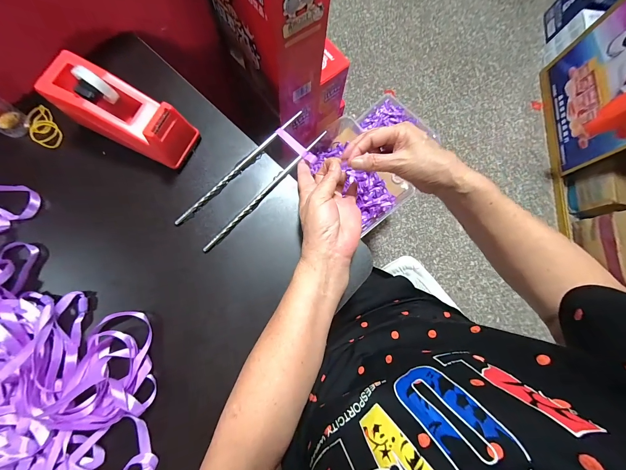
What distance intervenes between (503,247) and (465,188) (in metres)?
0.09

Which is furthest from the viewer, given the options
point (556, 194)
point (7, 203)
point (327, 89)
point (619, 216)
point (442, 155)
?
point (556, 194)

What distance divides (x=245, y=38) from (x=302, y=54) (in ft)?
0.34

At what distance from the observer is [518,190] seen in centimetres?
124.8

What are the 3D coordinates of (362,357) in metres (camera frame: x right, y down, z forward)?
(0.065, 0.161, 0.350)

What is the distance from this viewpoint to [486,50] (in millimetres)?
1461

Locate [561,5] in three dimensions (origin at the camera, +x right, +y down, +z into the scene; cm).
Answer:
(137.8, -127.1, 148.1)

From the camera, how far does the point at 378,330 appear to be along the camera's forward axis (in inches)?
14.57

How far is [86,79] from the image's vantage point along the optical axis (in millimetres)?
286

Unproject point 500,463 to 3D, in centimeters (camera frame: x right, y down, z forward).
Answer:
(11.9, 14.5, 16.9)

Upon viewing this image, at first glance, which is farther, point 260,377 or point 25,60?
point 25,60

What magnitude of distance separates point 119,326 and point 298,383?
0.22 meters

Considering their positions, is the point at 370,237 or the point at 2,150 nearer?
the point at 2,150

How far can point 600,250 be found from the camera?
3.580 ft

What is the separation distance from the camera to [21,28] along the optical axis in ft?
1.04

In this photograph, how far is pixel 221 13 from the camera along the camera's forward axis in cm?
48.1

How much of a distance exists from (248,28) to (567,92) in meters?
1.61

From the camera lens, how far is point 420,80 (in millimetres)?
1381

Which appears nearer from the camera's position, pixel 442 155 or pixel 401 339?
pixel 442 155

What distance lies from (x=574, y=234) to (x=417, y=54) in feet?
3.88

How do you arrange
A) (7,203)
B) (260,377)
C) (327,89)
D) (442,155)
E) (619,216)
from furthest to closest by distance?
(619,216) → (327,89) → (7,203) → (442,155) → (260,377)

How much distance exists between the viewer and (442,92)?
1366mm

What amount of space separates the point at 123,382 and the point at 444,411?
317 mm
